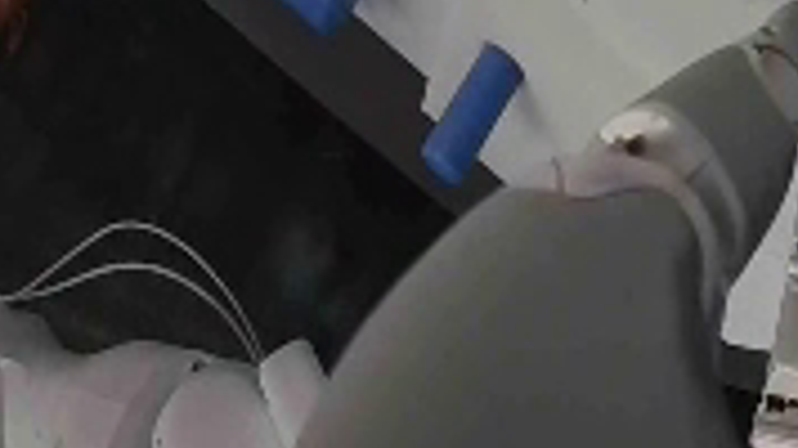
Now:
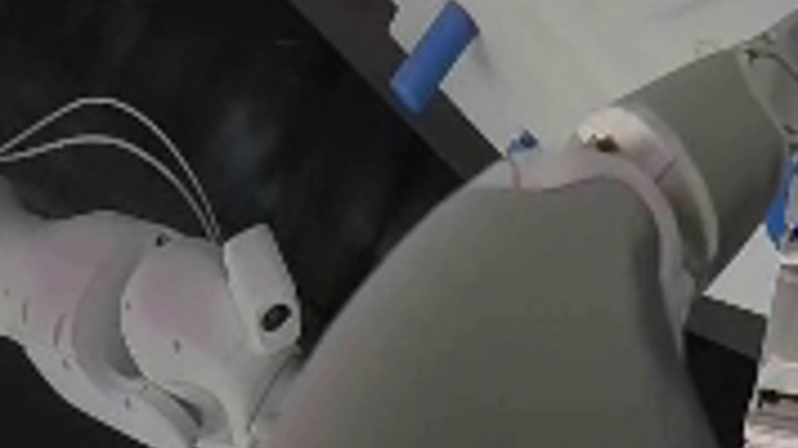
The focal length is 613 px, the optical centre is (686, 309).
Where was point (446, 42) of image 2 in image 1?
[484, 95]
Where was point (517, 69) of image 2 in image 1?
[572, 113]
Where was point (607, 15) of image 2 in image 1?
[690, 16]
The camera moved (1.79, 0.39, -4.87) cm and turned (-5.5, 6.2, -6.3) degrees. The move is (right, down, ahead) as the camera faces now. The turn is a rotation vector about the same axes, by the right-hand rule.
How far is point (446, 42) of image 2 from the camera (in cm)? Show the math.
In image 1: (484, 95)
Lens distortion: too large to triangulate
Depth ~ 21.4 cm
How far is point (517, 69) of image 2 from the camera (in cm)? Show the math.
In image 1: (572, 113)
Lens distortion: too large to triangulate
Depth ~ 24.2 cm
